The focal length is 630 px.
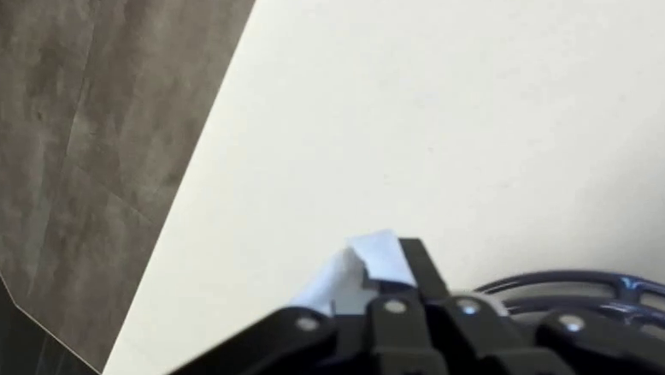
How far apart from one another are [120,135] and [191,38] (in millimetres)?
364

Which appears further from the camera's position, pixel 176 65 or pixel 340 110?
pixel 176 65

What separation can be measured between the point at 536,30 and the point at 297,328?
14.9cm

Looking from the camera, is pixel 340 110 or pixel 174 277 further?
pixel 174 277

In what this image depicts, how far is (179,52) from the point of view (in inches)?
55.19

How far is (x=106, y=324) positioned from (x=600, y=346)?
204.6 centimetres

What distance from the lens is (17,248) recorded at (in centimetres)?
198.7

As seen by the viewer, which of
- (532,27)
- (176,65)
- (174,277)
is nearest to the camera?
(532,27)

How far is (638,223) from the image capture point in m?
0.231

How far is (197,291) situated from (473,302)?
0.779 feet

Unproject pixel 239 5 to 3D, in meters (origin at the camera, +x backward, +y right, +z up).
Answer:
(-1.297, -0.192, 0.371)

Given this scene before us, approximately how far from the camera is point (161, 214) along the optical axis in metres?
1.638

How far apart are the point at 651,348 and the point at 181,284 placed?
270 mm

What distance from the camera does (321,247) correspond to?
0.294 meters

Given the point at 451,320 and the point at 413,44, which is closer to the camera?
the point at 451,320

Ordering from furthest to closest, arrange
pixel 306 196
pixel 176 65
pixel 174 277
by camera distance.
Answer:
pixel 176 65 → pixel 174 277 → pixel 306 196

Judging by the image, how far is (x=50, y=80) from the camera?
1.602 meters

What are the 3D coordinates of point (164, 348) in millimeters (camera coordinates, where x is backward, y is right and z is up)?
(-376, -104, -100)

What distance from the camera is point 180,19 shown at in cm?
136.6

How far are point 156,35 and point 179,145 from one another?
26.4cm

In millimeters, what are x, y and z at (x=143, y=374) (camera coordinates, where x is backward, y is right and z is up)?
(-397, -124, -123)

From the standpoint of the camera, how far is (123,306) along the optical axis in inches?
73.95

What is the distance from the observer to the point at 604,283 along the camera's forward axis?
0.787 feet
